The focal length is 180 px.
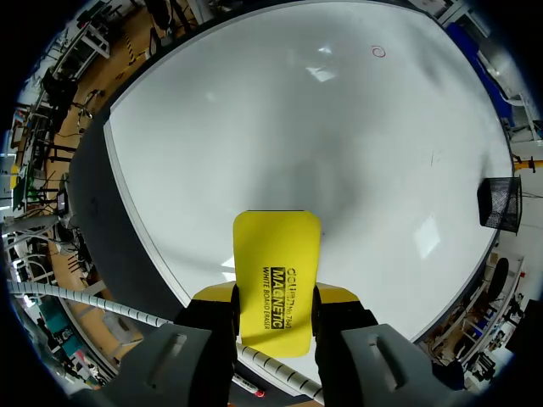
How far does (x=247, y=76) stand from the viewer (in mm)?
149

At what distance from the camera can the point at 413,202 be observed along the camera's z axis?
0.157m

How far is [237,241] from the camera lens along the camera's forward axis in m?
0.095

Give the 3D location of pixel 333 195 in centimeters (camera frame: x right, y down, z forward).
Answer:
(5.3, -1.1, 15.7)

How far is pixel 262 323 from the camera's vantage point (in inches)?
3.87

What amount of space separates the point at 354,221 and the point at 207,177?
0.145 m

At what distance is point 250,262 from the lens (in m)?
0.097

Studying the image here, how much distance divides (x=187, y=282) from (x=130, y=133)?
19.5 cm

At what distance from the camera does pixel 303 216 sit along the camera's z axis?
0.100 metres

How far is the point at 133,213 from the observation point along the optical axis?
0.160m

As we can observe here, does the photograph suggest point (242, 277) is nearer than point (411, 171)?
Yes

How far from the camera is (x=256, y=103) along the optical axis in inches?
5.97

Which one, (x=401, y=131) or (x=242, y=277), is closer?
(x=242, y=277)

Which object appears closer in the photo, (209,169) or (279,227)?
(279,227)

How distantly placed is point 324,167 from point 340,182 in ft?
0.068

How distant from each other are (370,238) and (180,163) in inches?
8.04

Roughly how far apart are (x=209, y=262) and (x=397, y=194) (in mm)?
205

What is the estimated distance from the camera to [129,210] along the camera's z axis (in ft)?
0.525

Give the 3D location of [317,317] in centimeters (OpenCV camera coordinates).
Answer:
(2.3, 6.0, 8.2)

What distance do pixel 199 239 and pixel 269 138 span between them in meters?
0.116

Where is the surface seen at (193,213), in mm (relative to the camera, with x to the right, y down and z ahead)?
(-80, 5, 160)
